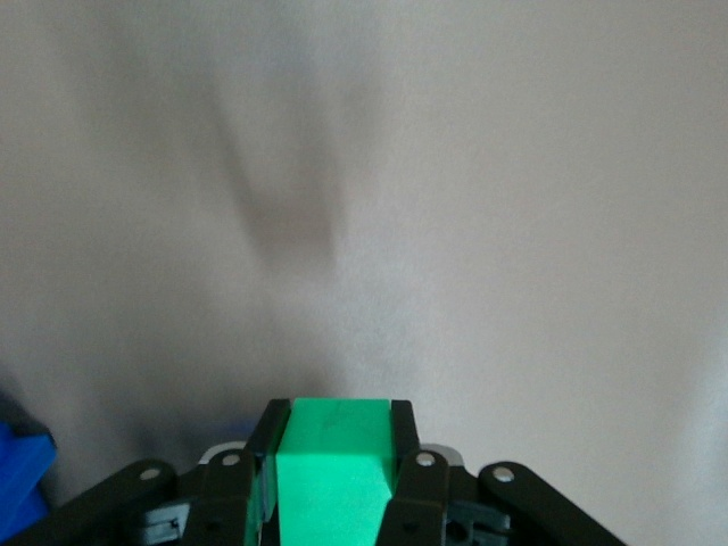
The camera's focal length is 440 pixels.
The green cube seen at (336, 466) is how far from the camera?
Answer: About 12.5 cm from the camera.
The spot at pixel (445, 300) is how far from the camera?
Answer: About 25.6 cm from the camera.
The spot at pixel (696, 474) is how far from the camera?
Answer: About 32.3 cm from the camera.
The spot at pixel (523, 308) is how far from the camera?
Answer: About 26.2 cm from the camera.
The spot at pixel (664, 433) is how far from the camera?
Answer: About 30.7 cm from the camera.
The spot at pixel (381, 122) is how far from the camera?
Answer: About 21.6 cm from the camera.
